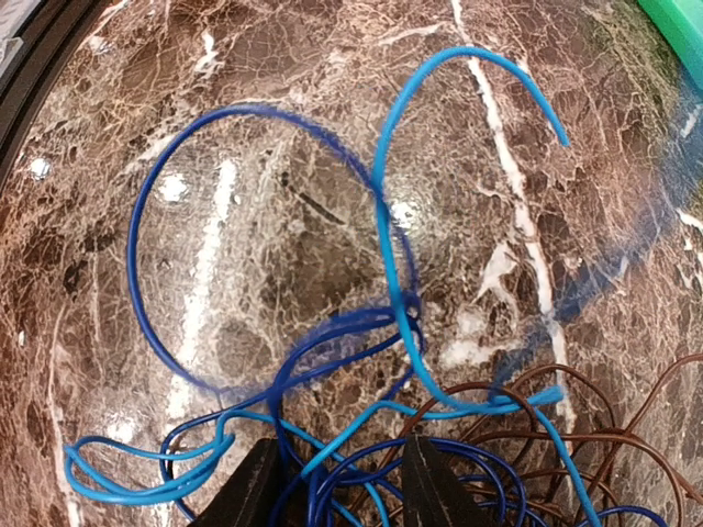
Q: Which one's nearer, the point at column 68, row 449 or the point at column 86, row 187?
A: Should be the point at column 68, row 449.
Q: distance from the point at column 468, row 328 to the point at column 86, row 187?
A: ~14.3 centimeters
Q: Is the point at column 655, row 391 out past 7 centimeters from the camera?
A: yes
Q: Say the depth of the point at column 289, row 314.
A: Close to 10.8 centimeters.
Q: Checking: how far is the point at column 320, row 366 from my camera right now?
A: Looks like 10.4 centimeters.
